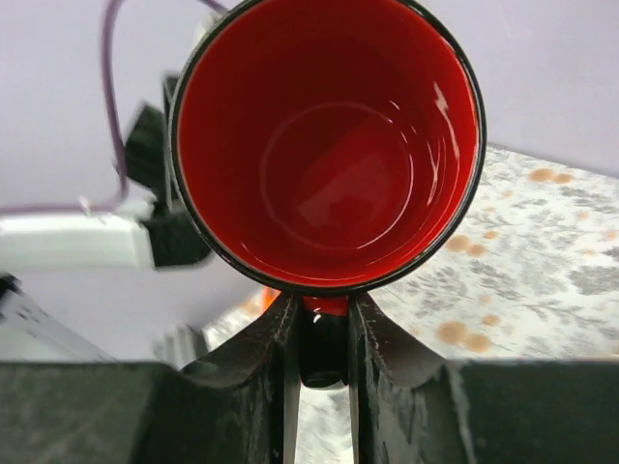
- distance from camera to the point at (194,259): 432 millimeters.
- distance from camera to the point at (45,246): 409 millimeters.
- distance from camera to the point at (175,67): 717 millimeters.
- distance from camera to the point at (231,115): 137 millimeters.
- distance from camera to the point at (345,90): 147 millimeters.
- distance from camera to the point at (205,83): 124 millimeters.
